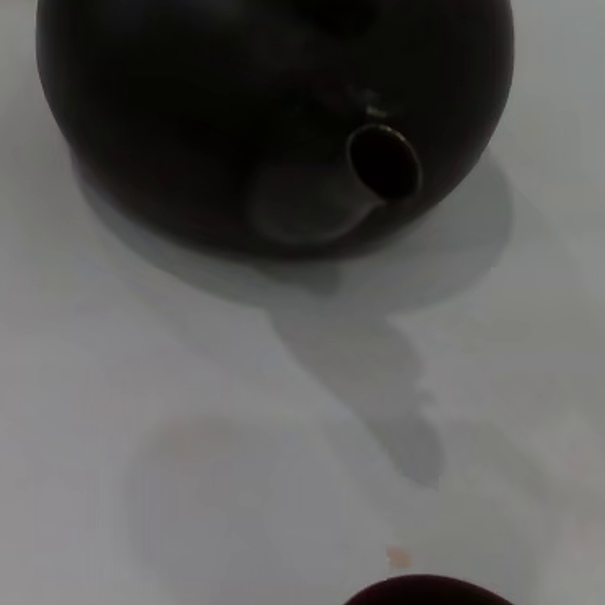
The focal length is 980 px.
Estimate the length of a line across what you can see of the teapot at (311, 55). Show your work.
Real span ~ 11.8 cm
Endpoints: (38, 55), (512, 55)
Apparent span = 512 - 38 = 474 px
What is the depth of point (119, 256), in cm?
26.4
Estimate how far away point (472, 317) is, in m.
0.266
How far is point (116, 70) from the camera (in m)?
0.227
